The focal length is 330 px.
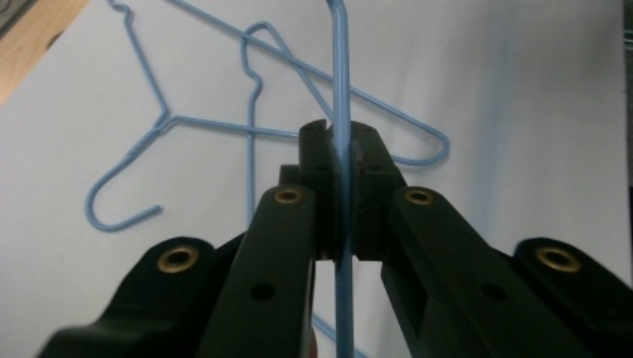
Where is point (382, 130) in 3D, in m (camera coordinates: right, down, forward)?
(0.050, -0.037, 0.246)

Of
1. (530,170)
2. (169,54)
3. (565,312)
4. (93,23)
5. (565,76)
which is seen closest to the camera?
(565,312)

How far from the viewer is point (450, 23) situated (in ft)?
0.929

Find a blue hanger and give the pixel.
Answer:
(341, 90)

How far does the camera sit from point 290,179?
9.6 cm

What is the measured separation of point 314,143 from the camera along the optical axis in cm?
10.5

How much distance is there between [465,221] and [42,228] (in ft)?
0.956

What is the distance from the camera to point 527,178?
22.1 centimetres

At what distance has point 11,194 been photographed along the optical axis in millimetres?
254

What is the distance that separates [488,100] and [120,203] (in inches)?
11.47

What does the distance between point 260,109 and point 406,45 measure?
0.449ft

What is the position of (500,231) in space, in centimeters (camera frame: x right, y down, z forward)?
(11.9, 3.4, 20.8)

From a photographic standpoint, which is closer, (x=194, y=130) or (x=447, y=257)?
(x=447, y=257)

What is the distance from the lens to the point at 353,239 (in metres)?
0.092

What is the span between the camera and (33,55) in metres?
0.348

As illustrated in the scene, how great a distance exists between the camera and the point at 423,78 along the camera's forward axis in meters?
0.262

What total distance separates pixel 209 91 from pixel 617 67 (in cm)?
32.7

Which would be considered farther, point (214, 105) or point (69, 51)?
point (69, 51)
